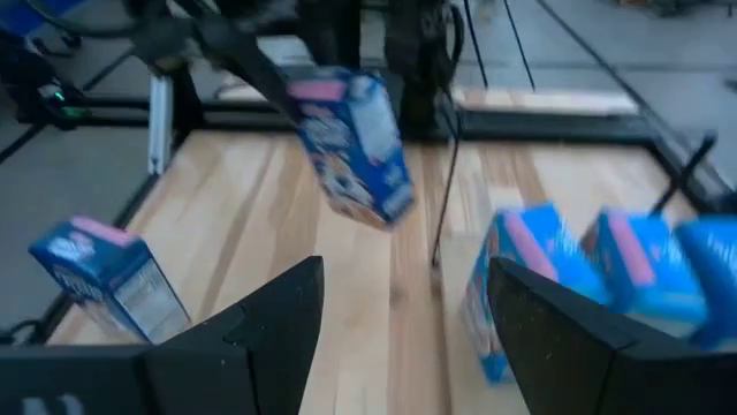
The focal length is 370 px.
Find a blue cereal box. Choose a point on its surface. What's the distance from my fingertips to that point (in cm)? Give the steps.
Where the fingertips would meet: pixel (407, 273), depth ≈ 10.9 cm
Blue cereal box: pixel (349, 133), depth ≈ 27.2 cm
Ahead = object depth - fingertip depth = 27.2 - 10.9 = 16.3 cm
Right of the fingertips ≈ -2.6 cm
Down from the fingertips ≈ -7.4 cm
Distance = √(ahead² + right² + down²) = √(16.3² + (-2.6)² + (-7.4)²) = 18.1 cm
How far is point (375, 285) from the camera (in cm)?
39.9
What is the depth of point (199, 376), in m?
0.042
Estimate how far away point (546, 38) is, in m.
3.251
